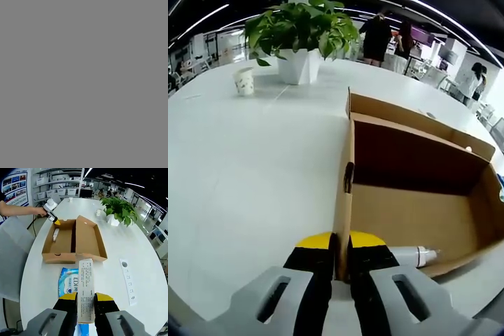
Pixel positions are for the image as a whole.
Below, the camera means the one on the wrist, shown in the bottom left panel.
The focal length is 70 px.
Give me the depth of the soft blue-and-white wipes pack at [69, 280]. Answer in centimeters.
Approx. 27.7 centimeters
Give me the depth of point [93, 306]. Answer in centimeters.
Approx. 8.8 centimeters
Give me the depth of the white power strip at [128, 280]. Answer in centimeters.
Approx. 34.3 centimeters
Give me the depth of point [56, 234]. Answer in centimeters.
Approx. 45.2 centimeters
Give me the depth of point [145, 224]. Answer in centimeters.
Approx. 322.3 centimeters
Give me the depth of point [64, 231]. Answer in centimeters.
Approx. 51.8 centimeters
